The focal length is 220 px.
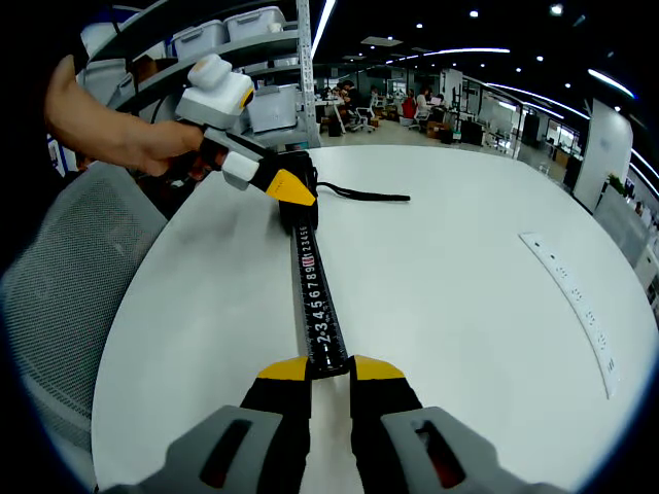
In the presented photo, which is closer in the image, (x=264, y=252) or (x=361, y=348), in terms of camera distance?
(x=361, y=348)

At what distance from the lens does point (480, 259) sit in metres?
0.210

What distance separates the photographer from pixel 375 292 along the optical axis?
0.620ft

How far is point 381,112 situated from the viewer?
4602mm

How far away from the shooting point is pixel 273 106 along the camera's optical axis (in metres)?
0.932

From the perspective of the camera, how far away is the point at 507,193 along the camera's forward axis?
1.123ft

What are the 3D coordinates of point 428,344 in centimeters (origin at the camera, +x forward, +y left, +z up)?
(14.8, -7.4, -6.9)

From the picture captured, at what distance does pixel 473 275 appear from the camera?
19.5cm

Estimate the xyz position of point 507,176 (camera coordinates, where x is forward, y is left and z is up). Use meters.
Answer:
(0.426, -0.474, 0.214)

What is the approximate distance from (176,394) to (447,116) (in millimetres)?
5347

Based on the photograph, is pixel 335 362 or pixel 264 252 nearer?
pixel 335 362

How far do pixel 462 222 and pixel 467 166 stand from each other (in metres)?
0.310

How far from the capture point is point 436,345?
0.146m

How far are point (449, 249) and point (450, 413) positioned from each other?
17.5 centimetres

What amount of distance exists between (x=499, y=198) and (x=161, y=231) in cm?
64.8

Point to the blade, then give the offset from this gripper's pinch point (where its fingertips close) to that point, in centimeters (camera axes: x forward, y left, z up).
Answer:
(316,309), offset (1.3, 1.5, 2.6)

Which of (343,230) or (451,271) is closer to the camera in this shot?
(451,271)

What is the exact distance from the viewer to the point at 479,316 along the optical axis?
0.159 metres
